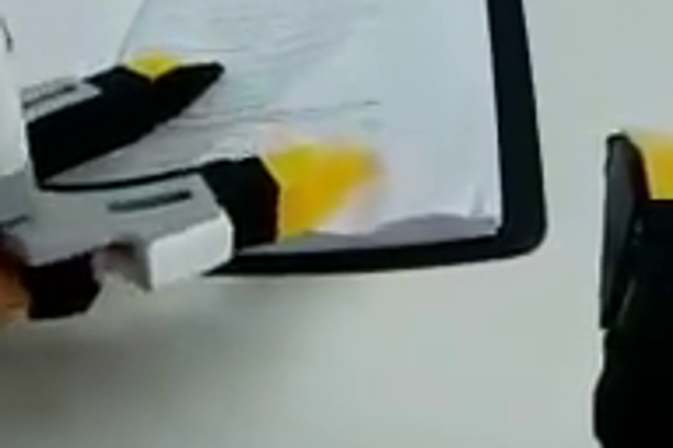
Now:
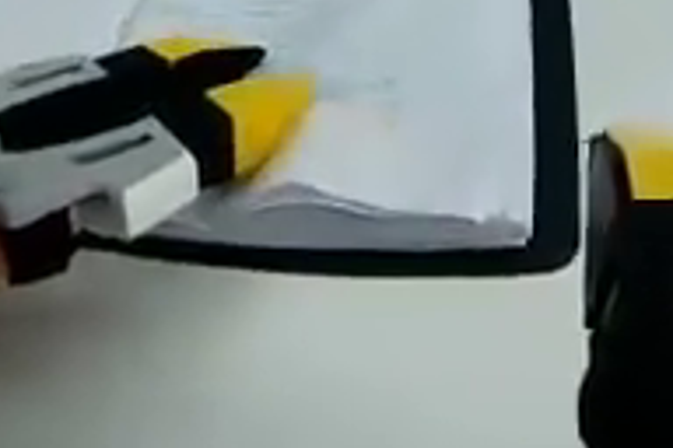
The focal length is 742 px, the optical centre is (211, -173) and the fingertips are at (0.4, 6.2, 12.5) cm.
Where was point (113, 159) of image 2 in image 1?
[149, 211]
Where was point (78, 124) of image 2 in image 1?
[78, 146]
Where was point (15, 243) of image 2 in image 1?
[35, 279]
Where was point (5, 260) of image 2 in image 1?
[25, 295]
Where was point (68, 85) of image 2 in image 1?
[66, 105]
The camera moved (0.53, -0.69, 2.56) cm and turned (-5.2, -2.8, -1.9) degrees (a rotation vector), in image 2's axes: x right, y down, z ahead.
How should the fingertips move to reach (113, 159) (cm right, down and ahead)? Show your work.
In image 1: (149, 211)
Lens distortion: too large to triangulate
Estimated depth ≈ 20.9 cm
Right of the camera ≈ -3.0 cm
Down from the camera ≈ 10.1 cm
From the fingertips = (right, down, depth) − fingertips = (-3.0, 10.1, 20.9) − (0.4, 6.2, 12.5) = (-3.4, 3.9, 8.4) cm
Between the fingers? no
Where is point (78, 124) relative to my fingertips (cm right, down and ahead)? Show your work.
In image 1: (78, 146)
Lens distortion: too large to triangulate
Estimated depth ≈ 24.3 cm
Right of the camera ≈ -4.7 cm
Down from the camera ≈ 10.4 cm
From the fingertips = (right, down, depth) − fingertips = (-4.7, 10.4, 24.3) − (0.4, 6.2, 12.5) = (-5.1, 4.2, 11.8) cm
Between the fingers? no
